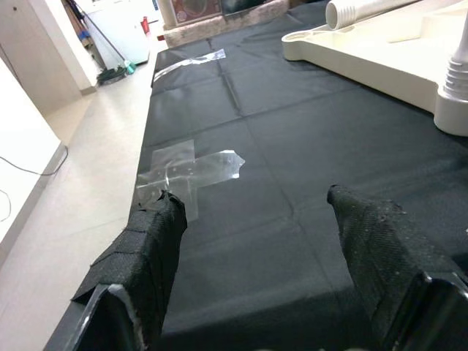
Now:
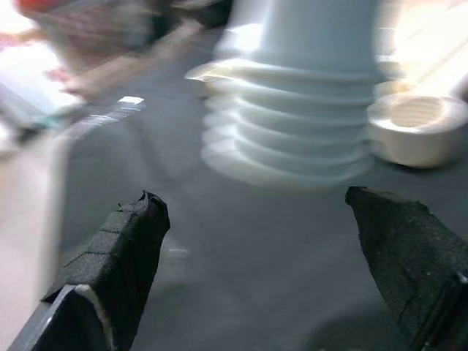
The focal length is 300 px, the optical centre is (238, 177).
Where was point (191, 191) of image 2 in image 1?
[262, 125]
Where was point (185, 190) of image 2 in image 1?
[257, 124]
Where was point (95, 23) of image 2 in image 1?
out of view
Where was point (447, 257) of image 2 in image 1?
on the gripper
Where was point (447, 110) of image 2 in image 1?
out of view
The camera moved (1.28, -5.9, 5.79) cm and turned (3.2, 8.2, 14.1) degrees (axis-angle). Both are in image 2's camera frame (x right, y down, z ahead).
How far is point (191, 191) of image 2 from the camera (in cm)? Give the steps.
Same point in image 1: (262, 125)
Lens distortion: small
Corrected for the turn = (262, 125) rotated by (-3.2, -8.2, -14.1) degrees = (208, 143)
Shift in y = 143 - 191 = -48 px
Pixels from centre = 143 - 177 = -34 px
Depth = (focal length * move down - pixels from centre * move ahead) / shift = (300 * (-5.9) - (-34) * 5.79) / (-48) = (-1770 - (-196.86)) / (-48) = -1573.14 / (-48) = 32.8 cm
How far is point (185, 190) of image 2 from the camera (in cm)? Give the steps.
Same point in image 1: (257, 124)
Lens distortion: small
Corrected for the turn = (257, 124) rotated by (-3.2, -8.2, -14.1) degrees = (203, 143)
Shift in y = 143 - 190 = -47 px
Pixels from centre = 143 - 177 = -34 px
Depth = (focal length * move down - pixels from centre * move ahead) / shift = (300 * (-5.9) - (-34) * 5.79) / (-47) = (-1770 - (-196.86)) / (-47) = -1573.14 / (-47) = 33.5 cm
